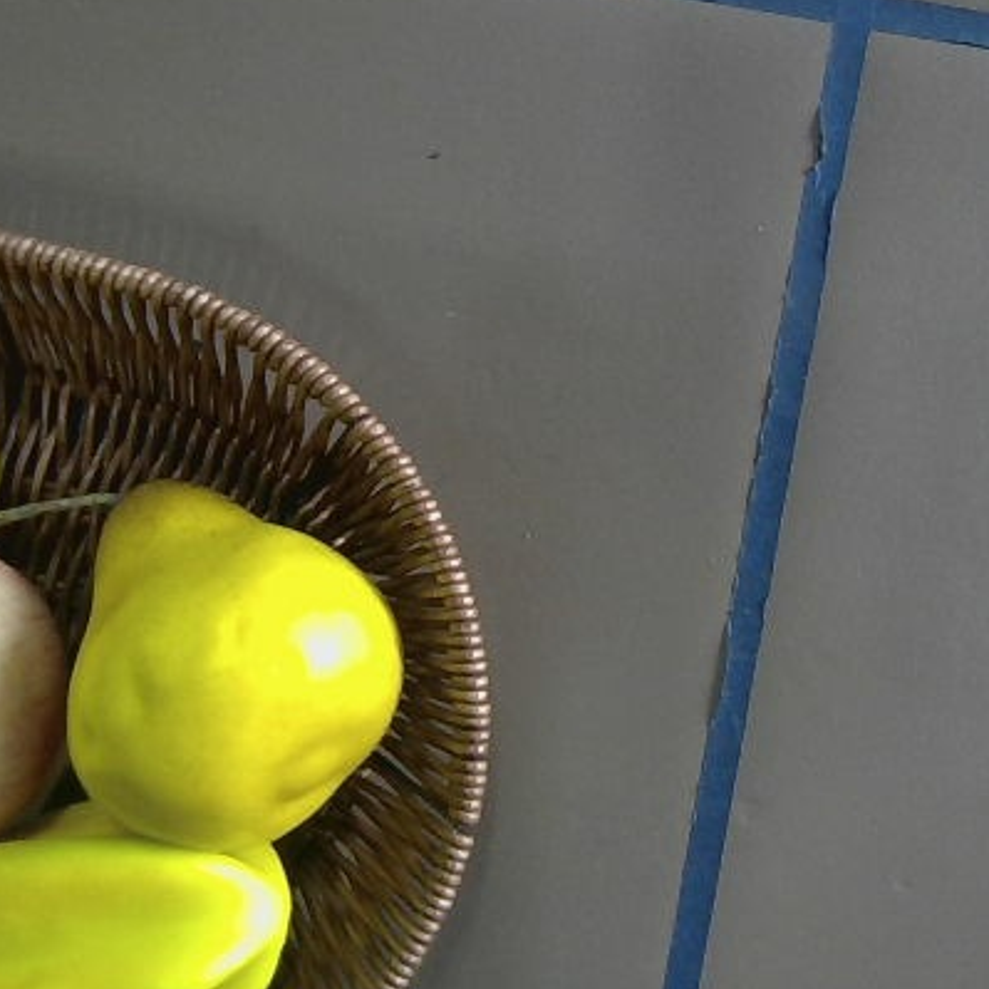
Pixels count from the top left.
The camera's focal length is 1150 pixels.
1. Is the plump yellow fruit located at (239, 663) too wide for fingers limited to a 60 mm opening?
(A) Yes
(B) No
(A) Yes
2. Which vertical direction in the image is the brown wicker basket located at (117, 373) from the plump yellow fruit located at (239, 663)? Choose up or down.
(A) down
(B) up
(B) up
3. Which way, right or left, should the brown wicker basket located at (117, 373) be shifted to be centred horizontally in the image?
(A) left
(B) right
(B) right
